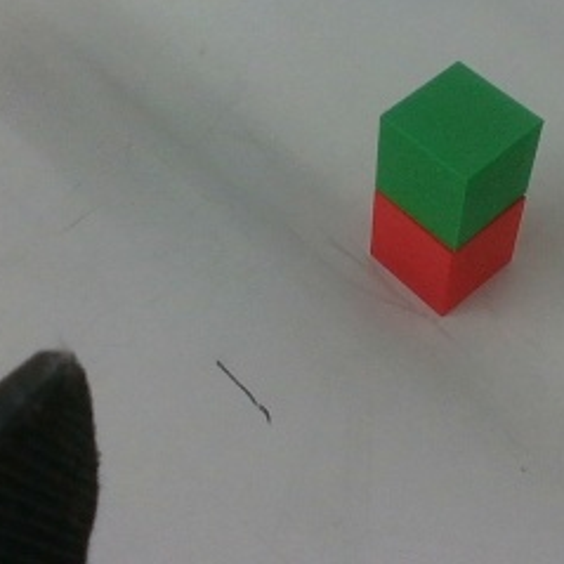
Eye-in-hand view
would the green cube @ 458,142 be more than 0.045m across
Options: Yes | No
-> Yes
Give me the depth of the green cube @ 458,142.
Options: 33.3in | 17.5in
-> 17.5in
